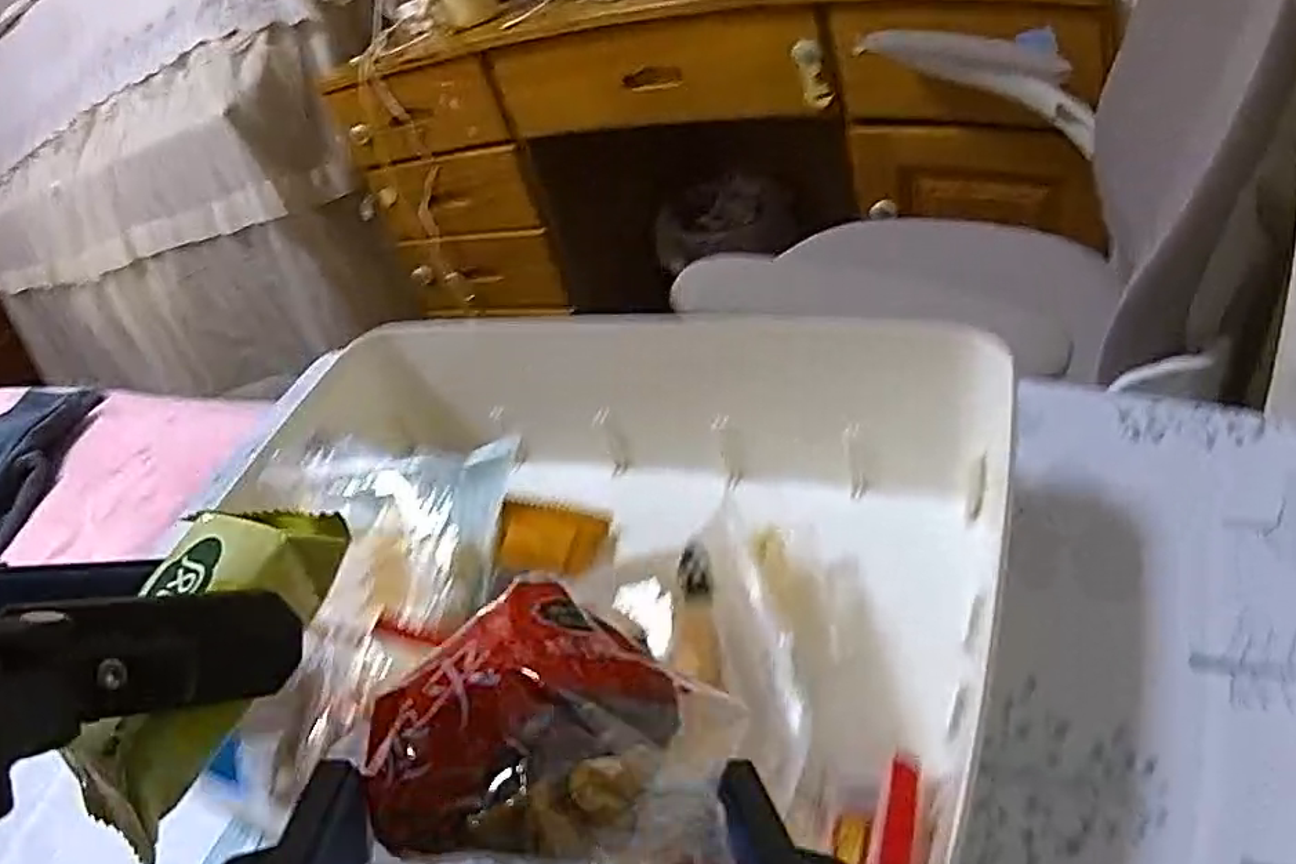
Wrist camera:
<question>I want the one farther from the camera, the green snack packet @ column 134, row 765 or the wooden dresser.</question>
<answer>The wooden dresser</answer>
<question>Am I right that the red snack packet @ column 526, row 740 is wider than 4 centimeters? Write 1 for yes and 0 for no.</question>
<answer>1</answer>
<question>In this picture, how far from the camera is the red snack packet @ column 526, row 740 in cm?</question>
<answer>12.9 centimeters</answer>
